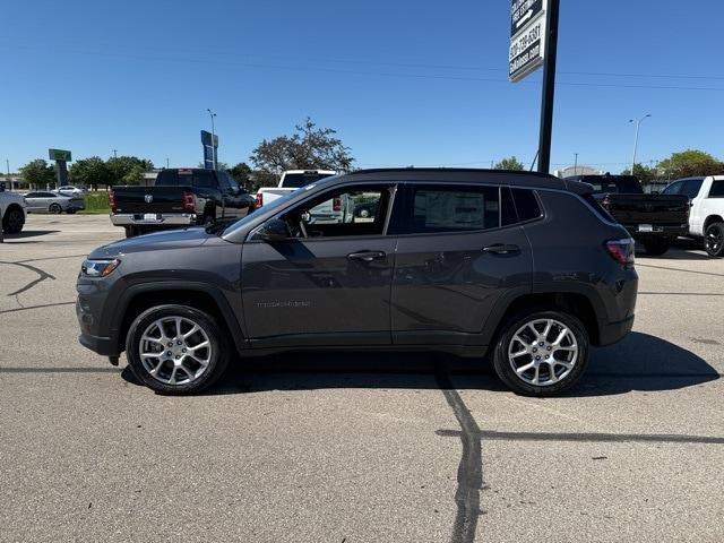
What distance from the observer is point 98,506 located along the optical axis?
2934 millimetres

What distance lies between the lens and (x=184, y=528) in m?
2.76

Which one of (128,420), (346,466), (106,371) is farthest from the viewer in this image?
(106,371)

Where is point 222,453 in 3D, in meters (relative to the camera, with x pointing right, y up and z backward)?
(-0.86, -1.11, -3.52)

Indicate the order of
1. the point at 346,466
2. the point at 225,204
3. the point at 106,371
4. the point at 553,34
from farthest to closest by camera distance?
the point at 225,204 > the point at 553,34 > the point at 106,371 > the point at 346,466

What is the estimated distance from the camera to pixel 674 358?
5.49 m

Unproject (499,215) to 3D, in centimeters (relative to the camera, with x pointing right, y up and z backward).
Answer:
(105, 43, -441)

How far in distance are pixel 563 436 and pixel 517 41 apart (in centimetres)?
1290

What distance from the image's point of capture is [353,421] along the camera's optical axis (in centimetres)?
401

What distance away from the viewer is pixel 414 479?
3238 millimetres

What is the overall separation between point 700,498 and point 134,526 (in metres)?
2.90

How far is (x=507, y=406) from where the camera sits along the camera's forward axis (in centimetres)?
429

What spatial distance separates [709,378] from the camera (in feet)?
16.1

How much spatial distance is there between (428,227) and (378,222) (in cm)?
42

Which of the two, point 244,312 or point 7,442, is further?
point 244,312

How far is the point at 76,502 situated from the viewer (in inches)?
116

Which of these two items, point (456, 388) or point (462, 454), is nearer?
point (462, 454)

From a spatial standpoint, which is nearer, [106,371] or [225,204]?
[106,371]

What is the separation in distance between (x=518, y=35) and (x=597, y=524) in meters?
13.8

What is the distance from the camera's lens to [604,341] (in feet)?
14.8

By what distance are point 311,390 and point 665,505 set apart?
8.36 ft

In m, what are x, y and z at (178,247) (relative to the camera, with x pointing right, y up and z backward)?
(-1.37, 0.18, -4.28)

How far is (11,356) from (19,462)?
7.73ft
